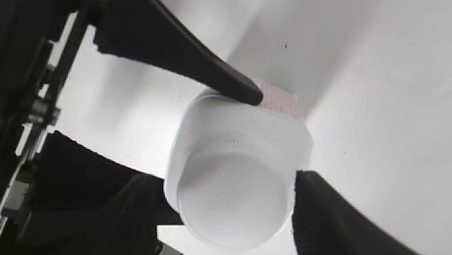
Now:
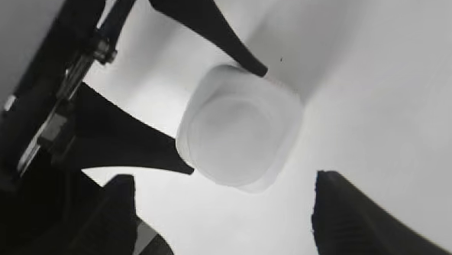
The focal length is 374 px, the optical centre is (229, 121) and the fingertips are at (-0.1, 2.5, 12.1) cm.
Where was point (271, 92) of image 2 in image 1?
[270, 124]
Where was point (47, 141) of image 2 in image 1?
[13, 211]
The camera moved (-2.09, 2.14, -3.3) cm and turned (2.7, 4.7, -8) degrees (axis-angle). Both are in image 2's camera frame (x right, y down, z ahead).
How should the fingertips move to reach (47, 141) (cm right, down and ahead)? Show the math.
Match in image 1: (13, 211)
Lens distortion: small
Corrected for the turn = (13, 211) rotated by (-2.7, -4.7, 8) degrees = (-45, 200)
Shift in x = -45 - 47 = -92 px
Pixels from centre = -45 - 229 = -274 px
Depth = (focal length · move right - pixels from centre · move ahead) / shift = (374 · (-2.09) - (-274) · (-3.3)) / (-92) = (-781.66 - 904.2) / (-92) = -1685.86 / (-92) = 18.3 cm
Right of the camera = (x - centre x) · depth / focal length = (47 - 229) · 18.3 / 374 = -8.9 cm
Down from the camera = (y - centre y) · depth / focal length = (141 - 121) · 18.3 / 374 = 1.0 cm
From the fingertips = (right, down, depth) - fingertips = (-8.9, 1.0, 18.3) - (-0.1, 2.5, 12.1) = (-8.8, -1.5, 6.2) cm
Would closing now pinch that exact spot? no
